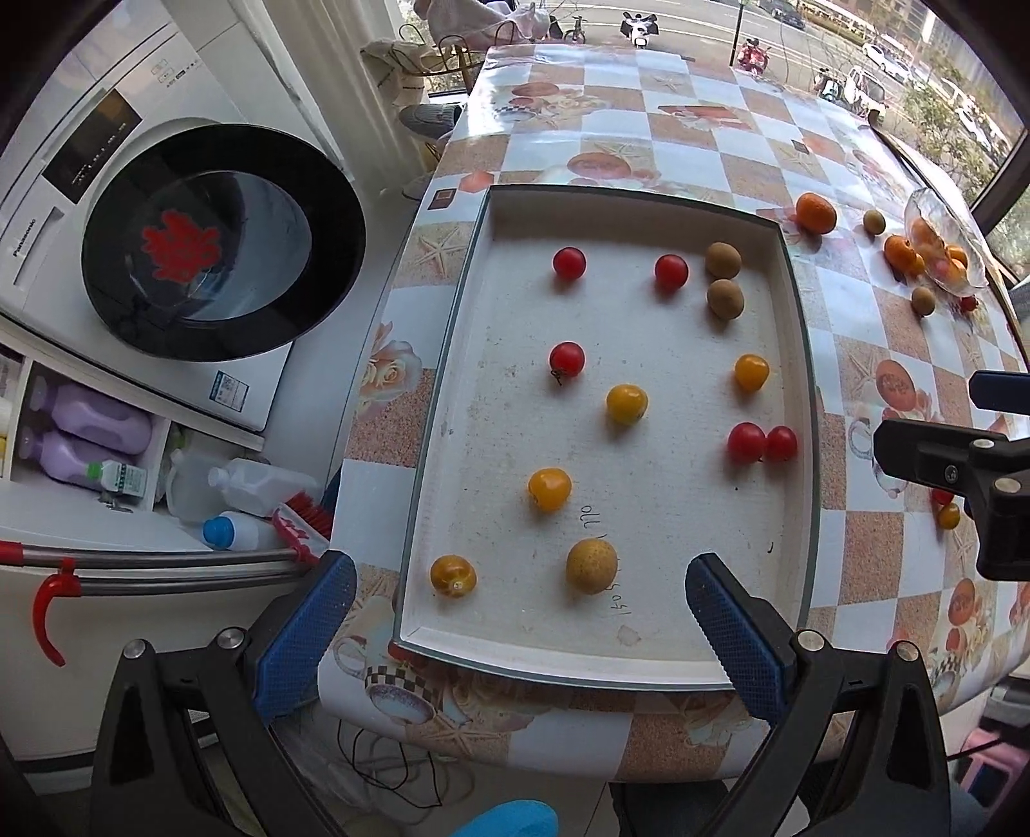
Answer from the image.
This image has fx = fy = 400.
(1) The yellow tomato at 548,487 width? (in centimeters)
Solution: Looks like 2.2 centimeters.
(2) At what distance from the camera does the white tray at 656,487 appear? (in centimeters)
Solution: I'd say 20.5 centimeters.
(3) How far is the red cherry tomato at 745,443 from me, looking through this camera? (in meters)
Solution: Roughly 0.188 meters.
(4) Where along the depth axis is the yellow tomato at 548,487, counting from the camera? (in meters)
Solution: Looks like 0.196 meters.
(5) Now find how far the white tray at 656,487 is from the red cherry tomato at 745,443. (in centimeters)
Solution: It's about 5.5 centimeters.
